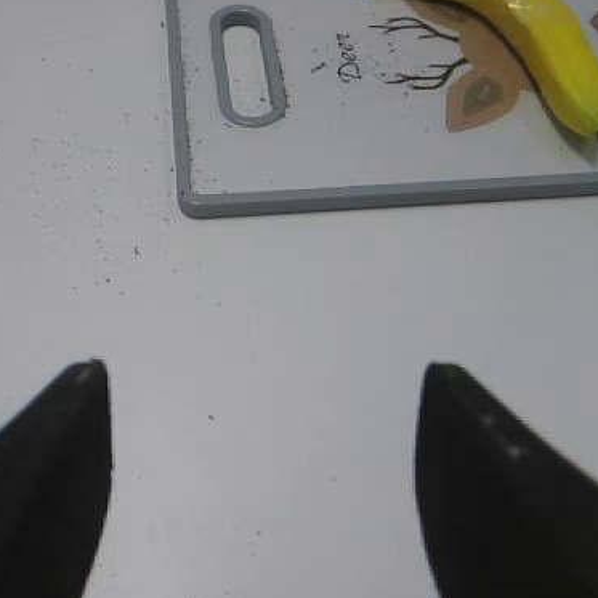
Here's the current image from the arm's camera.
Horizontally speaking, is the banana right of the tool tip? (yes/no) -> Yes.
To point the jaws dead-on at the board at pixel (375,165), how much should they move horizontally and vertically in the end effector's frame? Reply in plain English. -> The gripper should go 6.5 centimeters right and 5.6 centimeters down.
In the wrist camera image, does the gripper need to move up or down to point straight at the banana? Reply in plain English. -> Up, toward the banana.
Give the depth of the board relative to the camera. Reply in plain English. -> That's 43.7 centimeters.
